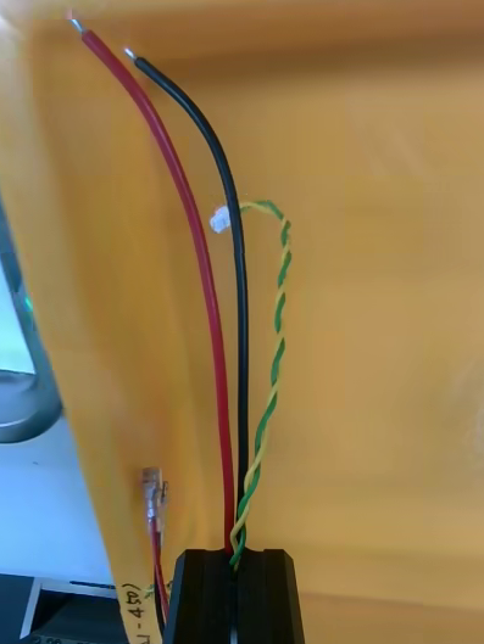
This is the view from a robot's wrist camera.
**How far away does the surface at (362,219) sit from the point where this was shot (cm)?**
17.3 centimeters

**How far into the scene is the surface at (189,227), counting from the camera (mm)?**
184 millimeters

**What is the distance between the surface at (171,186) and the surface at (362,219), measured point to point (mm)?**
71 millimeters

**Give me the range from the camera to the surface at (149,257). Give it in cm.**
18.2 centimeters

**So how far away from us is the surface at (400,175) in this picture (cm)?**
16.5 centimeters

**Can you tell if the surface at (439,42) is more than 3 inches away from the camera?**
Yep

